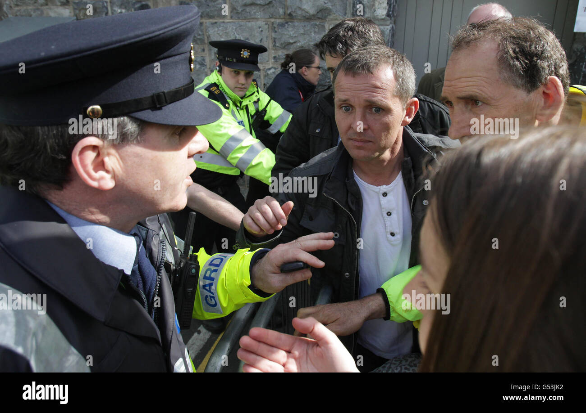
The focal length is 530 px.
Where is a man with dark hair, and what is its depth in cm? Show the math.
Pixel: (361, 199)
Edge pixels: (361, 368), (375, 47)
Size in the image = √((375 − 361)² + (368 − 47)²) = 321 px
Physical size ≈ 85.7 cm
Depth = focal length × physical size ÷ size in the image = 530 × 85.7 ÷ 321 = 141.5 cm
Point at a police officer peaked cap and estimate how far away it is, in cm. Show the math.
Pixel: (238, 54)
Edge pixels: (210, 45), (258, 58)
Size in the image = √((258 − 210)² + (58 − 45)²) = 50 px
Physical size ≈ 20.9 cm
Depth = focal length × physical size ÷ size in the image = 530 × 20.9 ÷ 50 = 221.5 cm
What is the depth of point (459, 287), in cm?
84.1
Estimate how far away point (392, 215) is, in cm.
140.1
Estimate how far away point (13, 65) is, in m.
0.933
